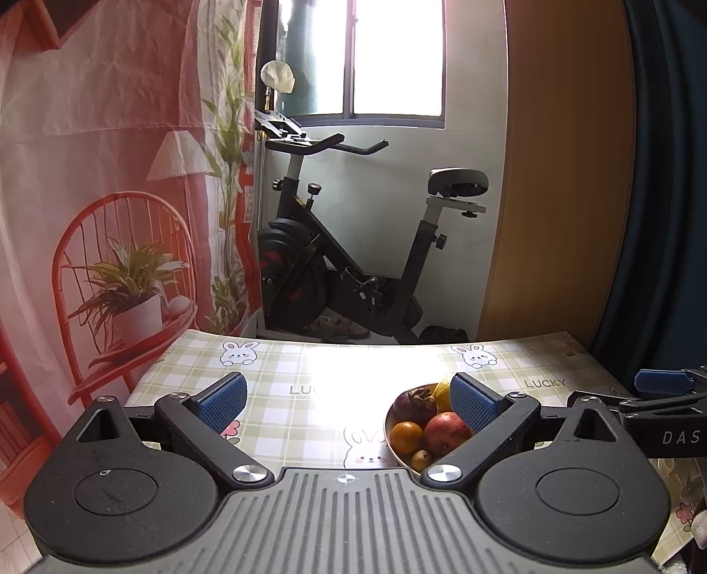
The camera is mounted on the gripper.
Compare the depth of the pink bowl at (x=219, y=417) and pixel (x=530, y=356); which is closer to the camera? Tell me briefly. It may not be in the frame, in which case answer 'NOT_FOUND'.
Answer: NOT_FOUND
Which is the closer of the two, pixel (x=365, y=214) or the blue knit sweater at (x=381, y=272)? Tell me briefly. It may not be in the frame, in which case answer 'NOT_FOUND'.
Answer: NOT_FOUND
Which has more distance from the camera: pixel (x=349, y=371) or pixel (x=422, y=208)? Tell me briefly.
Answer: pixel (x=422, y=208)
What's the camera depth reading for the bowl at (x=389, y=424)? Tell me briefly. It may not be in the frame, in which case answer 'NOT_FOUND'.
Answer: 424 millimetres, roughly.
Range to pixel (x=579, y=243)? Tell me briefly.
Answer: Somewhere near 607 millimetres.
